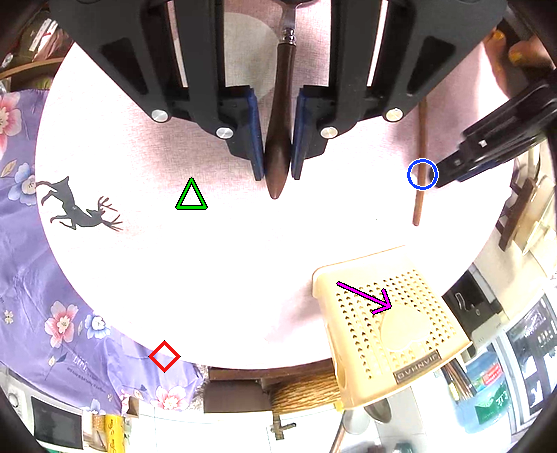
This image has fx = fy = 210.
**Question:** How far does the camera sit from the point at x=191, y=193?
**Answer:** I'd estimate 152 millimetres.

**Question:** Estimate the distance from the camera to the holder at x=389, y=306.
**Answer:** Estimated at 184 millimetres.

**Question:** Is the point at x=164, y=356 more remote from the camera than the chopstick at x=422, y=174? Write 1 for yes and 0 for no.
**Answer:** 1

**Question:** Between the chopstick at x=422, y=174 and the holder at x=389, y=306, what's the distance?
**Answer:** roughly 135 millimetres

